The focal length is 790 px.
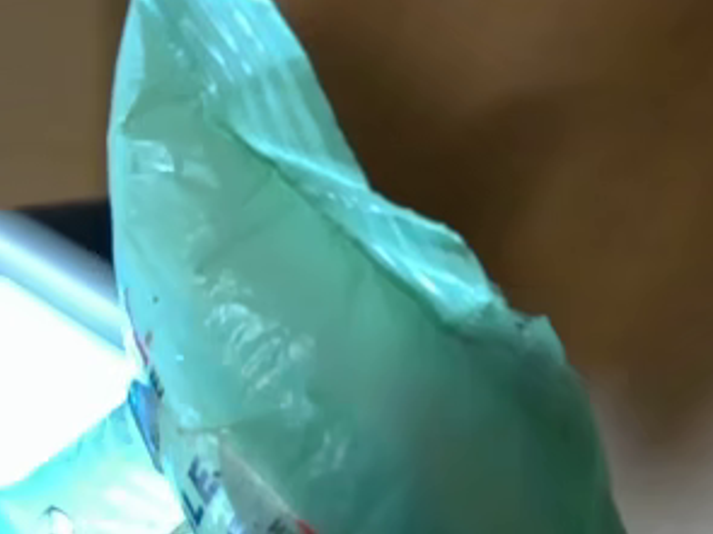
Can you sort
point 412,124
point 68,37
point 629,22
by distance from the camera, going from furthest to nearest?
point 68,37, point 412,124, point 629,22

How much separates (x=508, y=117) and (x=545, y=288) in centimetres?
3.8

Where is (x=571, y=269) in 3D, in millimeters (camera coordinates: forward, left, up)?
(163, -45, 0)

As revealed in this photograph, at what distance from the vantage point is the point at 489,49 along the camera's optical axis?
17.1 cm

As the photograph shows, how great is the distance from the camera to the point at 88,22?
0.254 meters

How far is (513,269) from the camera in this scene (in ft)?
0.570

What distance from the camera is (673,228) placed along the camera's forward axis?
0.147m

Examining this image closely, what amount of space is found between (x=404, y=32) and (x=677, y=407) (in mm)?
104

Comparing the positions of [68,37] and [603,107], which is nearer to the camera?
[603,107]

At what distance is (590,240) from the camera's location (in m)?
0.159

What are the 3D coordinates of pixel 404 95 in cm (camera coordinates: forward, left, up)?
(19.0, -1.2, 4.2)

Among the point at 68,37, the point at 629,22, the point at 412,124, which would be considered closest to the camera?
the point at 629,22

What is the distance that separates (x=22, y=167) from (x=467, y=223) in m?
0.164

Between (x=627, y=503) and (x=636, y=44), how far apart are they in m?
0.091

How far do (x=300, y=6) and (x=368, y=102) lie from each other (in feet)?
0.122

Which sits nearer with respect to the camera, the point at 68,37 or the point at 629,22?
the point at 629,22

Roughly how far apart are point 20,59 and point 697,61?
203 mm

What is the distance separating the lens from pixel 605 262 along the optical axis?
0.158 meters

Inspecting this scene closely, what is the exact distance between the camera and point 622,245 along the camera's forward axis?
155mm

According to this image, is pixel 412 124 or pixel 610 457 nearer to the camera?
pixel 610 457

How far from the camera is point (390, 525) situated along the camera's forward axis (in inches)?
2.69

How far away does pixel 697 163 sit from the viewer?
0.468ft

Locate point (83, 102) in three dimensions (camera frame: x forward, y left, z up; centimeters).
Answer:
(26.5, 9.3, 5.6)
